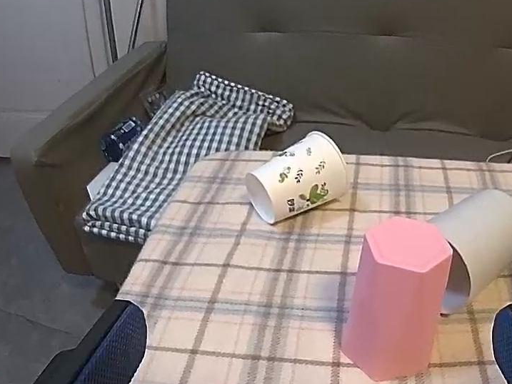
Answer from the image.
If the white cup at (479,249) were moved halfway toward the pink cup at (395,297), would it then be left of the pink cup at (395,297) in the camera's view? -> No.
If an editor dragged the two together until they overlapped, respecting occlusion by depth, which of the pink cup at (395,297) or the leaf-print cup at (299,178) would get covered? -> The leaf-print cup.
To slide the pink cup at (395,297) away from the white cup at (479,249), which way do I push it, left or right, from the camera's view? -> Left.
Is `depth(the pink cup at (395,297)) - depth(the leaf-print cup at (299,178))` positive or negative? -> Negative.
